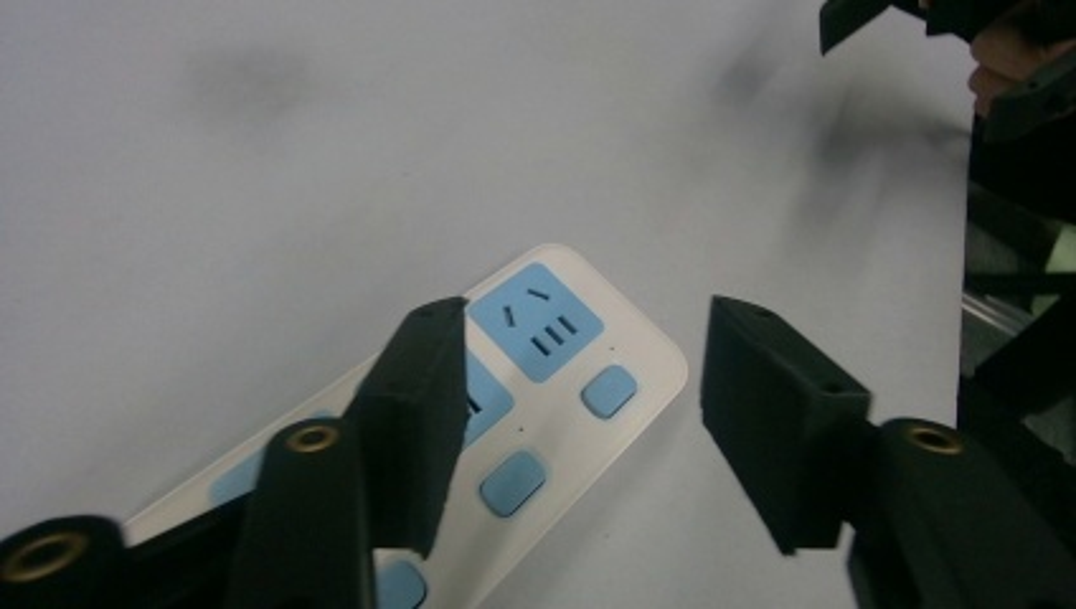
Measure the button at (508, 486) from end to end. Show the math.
Real size ≈ 1.8 cm
Endpoints: (489, 506), (535, 460)
Size in the image = √((535 - 489)² + (506 - 460)²) = 65 px
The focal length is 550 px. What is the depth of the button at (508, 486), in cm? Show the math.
Depth = focal length · real size / size in the image = 550 · 1.8 / 65 = 15.2 cm
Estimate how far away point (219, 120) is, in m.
0.234
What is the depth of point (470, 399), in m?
0.162
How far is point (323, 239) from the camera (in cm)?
21.4
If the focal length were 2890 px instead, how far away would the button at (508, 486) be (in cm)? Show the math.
Depth = focal length · real size / size in the image = 2890 · 1.8 / 65 = 80.0 cm
